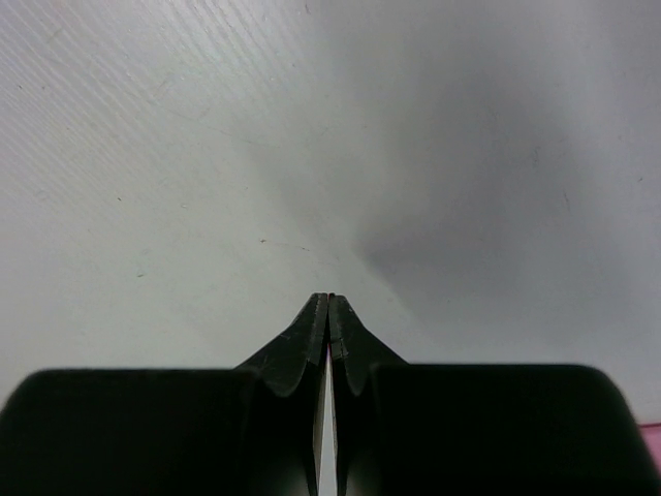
What distance is pixel 428,318 from the camera at?
Answer:
0.193 m
Pixel 385,138 is how far from the camera?
Answer:
0.143 m
What's the z-distance of pixel 518,44 from the camera?
Answer:
0.121 m
Camera distance of pixel 99,172?
Answer:
0.165 m
Which is farther from the spot the photo was taken from, pixel 608,310 or pixel 511,185?
Answer:
pixel 608,310
need distance pixel 385,138 to pixel 511,185
Answer:
0.050 m
How far away from the viewer does pixel 201,296 sit?
Answer:
0.201 m
If you measured straight from pixel 201,296 to pixel 518,44 with a ruler, what would you get?
Answer:
0.167 m
